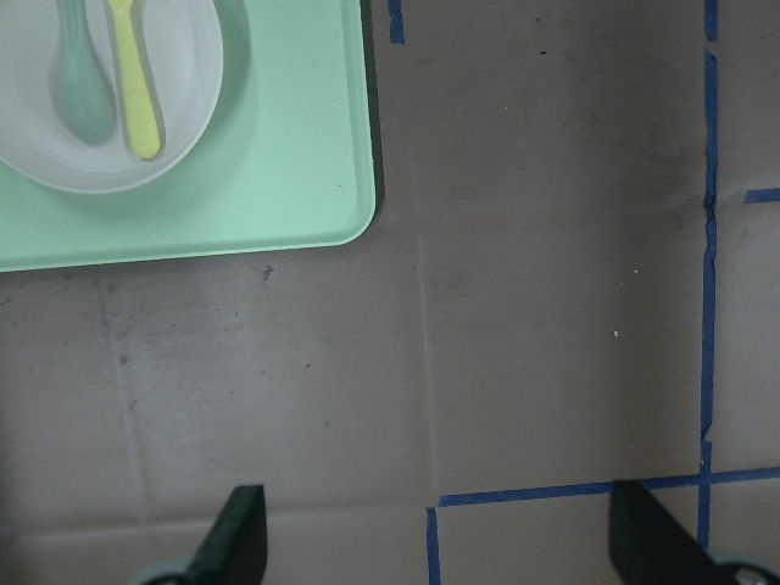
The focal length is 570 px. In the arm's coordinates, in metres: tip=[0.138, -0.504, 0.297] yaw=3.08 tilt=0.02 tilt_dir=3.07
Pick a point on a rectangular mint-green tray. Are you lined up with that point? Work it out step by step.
Rectangular mint-green tray: pixel (277, 177)
Spot straight below the gripper: (403, 327)
Gap right in the picture ≈ -0.095 m
Gap up in the picture ≈ 0.120 m
Picture right, in the arm's axes = (cos(yaw), sin(yaw)) = (cos(3.08), sin(3.08)) = (-0.998, 0.062)
Picture up, in the arm's axes = (-sin(yaw), cos(yaw)) = (-0.062, -0.998)
Move = gap right × picture right + gap up × picture up = -0.095 × (-0.998, 0.062) + 0.120 × (-0.062, -0.998) = (0.087, -0.126) m
Goal = tip + move = (0.138, -0.504) + (0.087, -0.126) = (0.225, -0.630) m
Length of the move = √(0.087² + (-0.126)²) = 0.153 m
Lined up (within 0.02 m)? 0.153 ≥ 0.02, so no
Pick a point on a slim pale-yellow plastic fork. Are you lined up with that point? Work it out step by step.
Slim pale-yellow plastic fork: pixel (141, 122)
Spot straight below the gripper: (403, 327)
Gap right in the picture ≈ -0.190 m
Gap up in the picture ≈ 0.162 m
Picture right, in the arm's axes = (cos(yaw), sin(yaw)) = (cos(3.08), sin(3.08)) = (-0.998, 0.062)
Picture up, in the arm's axes = (-sin(yaw), cos(yaw)) = (-0.062, -0.998)
Move = gap right × picture right + gap up × picture up = -0.190 × (-0.998, 0.062) + 0.162 × (-0.062, -0.998) = (0.180, -0.173) m
Goal = tip + move = (0.138, -0.504) + (0.180, -0.173) = (0.318, -0.677) m
Length of the move = √(0.180² + (-0.173)²) = 0.250 m
Lined up (within 0.02 m)? 0.250 ≥ 0.02, so no
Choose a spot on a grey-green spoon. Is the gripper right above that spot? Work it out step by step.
Grey-green spoon: pixel (85, 106)
Spot straight below the gripper: (403, 327)
Gap right in the picture ≈ -0.233 m
Gap up in the picture ≈ 0.175 m
Picture right, in the arm's axes = (cos(yaw), sin(yaw)) = (cos(3.08), sin(3.08)) = (-0.998, 0.062)
Picture up, in the arm's axes = (-sin(yaw), cos(yaw)) = (-0.062, -0.998)
Move = gap right × picture right + gap up × picture up = -0.233 × (-0.998, 0.062) + 0.175 × (-0.062, -0.998) = (0.222, -0.189) m
Goal = tip + move = (0.138, -0.504) + (0.222, -0.189) = (0.360, -0.693) m
Length of the move = √(0.222² + (-0.189)²) = 0.292 m
Lined up (within 0.02 m)? 0.292 ≥ 0.02, so no
